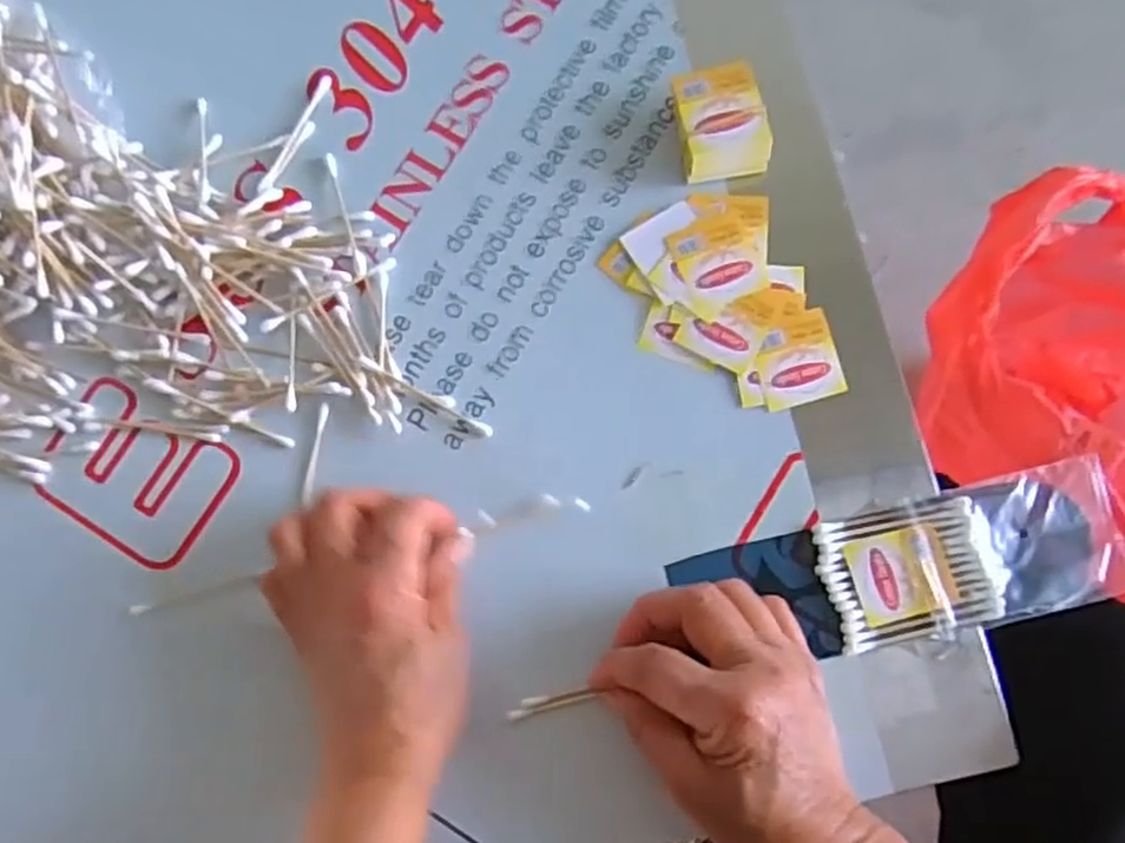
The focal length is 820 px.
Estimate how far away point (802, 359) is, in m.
0.395
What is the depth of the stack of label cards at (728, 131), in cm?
40.8
